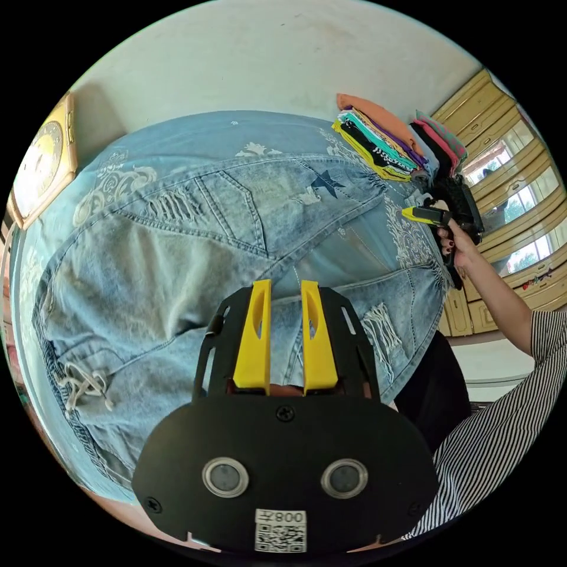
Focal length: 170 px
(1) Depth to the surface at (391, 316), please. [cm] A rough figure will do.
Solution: 36 centimetres
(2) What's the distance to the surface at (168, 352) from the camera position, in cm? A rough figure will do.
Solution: 22 centimetres
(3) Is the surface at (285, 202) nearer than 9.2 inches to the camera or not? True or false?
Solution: False
